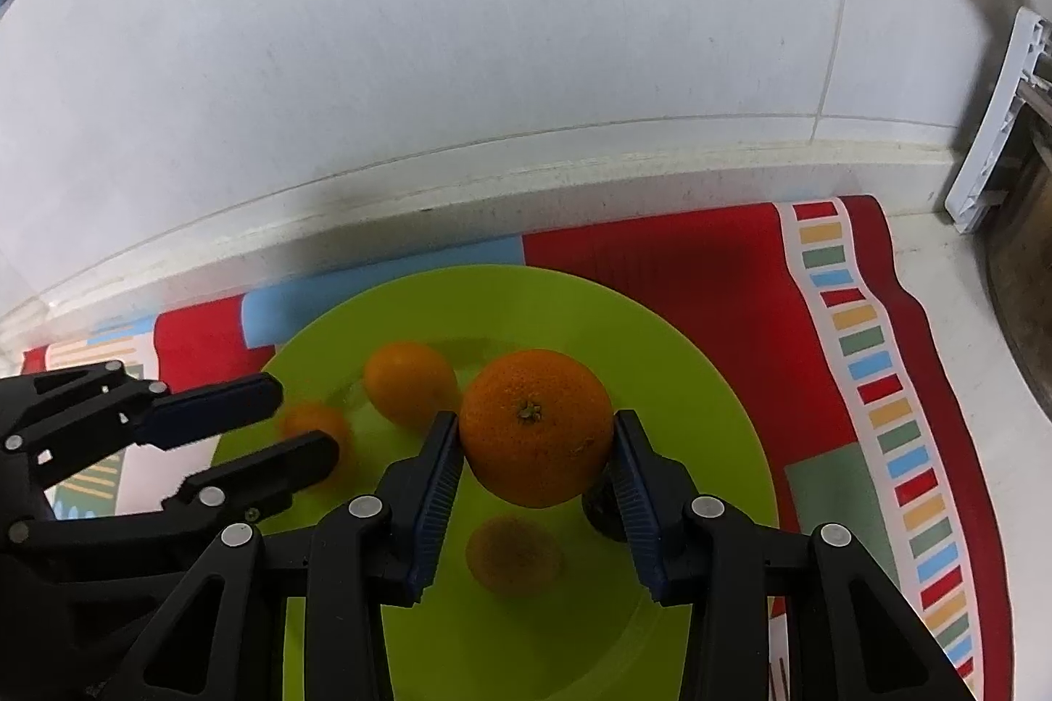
how wide is the large orange, more than 0.08 meters?
A. No
B. Yes

A

Which one is less deep in the scene, the green plate or the large orange?
A. the green plate
B. the large orange

B

Depth to the blurred fruit, please.
A. 0.026 meters
B. 0.252 meters
C. 0.055 meters
D. 0.118 meters

D

